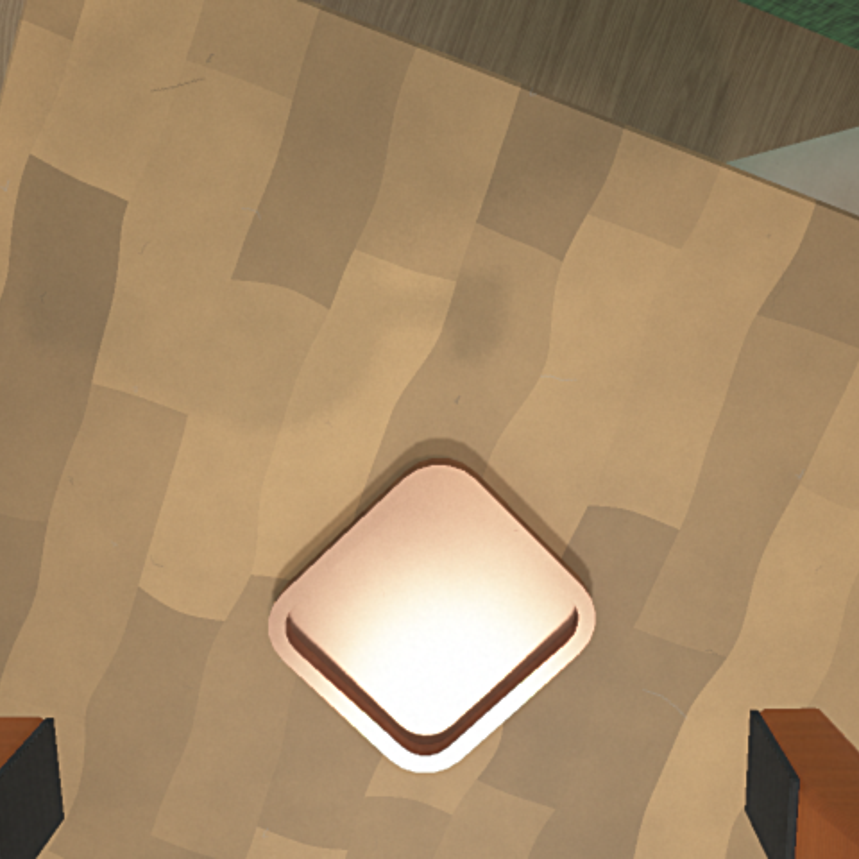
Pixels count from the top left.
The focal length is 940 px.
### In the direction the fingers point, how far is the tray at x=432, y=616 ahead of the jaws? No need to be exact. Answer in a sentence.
The tray at x=432, y=616 lies ahead of the gripper tips, along the gripper axis, by 241 millimetres.

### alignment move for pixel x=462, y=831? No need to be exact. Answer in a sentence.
The gripper is lined up with pixel x=462, y=831 once it moves 4 millimetres right and 177 millimetres down.

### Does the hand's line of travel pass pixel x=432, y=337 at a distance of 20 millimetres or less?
no

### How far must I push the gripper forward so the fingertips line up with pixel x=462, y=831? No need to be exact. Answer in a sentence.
Counting only the direction the gripper points, pixel x=462, y=831 is ahead of the jaw tips by 245 millimetres.

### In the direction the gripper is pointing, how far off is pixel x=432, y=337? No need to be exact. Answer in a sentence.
Projected onto the approach axis, the distance from the fingertips to pixel x=432, y=337 comes to 243 millimetres.

